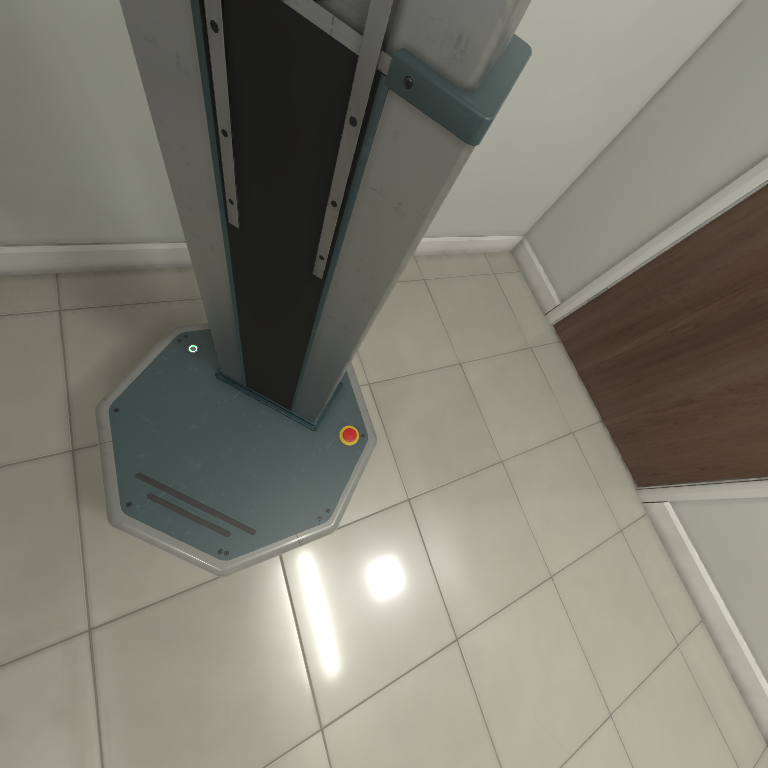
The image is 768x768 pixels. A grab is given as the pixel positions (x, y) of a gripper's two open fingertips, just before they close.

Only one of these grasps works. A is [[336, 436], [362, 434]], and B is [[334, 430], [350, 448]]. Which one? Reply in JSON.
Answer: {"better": "A", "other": "slips"}

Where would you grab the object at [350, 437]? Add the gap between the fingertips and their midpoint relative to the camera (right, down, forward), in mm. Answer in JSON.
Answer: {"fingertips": [[341, 426], [357, 444]], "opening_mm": 56, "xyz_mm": [-83, 122, 782]}

